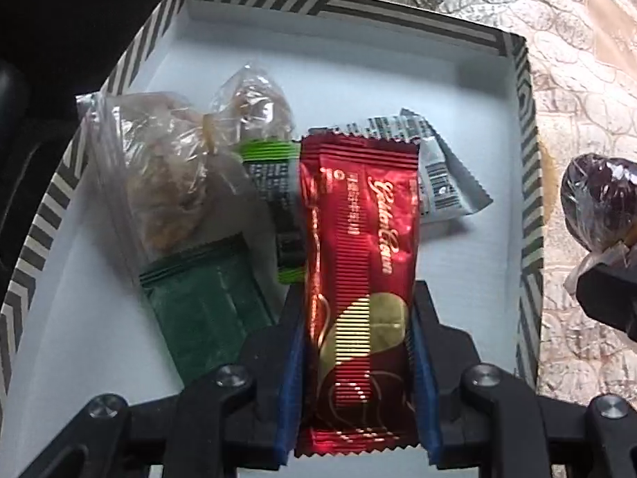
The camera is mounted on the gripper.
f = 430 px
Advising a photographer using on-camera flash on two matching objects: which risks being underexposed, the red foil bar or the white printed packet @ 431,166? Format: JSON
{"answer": "the white printed packet"}
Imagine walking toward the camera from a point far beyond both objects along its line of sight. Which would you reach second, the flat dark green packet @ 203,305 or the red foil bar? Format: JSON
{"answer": "the red foil bar"}
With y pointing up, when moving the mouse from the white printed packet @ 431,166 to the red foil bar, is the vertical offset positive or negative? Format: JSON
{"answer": "negative"}
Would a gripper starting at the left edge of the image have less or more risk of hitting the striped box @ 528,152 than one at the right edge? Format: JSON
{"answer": "less"}
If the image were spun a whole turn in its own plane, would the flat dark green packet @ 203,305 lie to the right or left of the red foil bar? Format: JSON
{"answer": "left"}
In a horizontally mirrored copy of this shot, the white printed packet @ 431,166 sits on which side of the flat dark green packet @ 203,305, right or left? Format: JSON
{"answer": "left"}
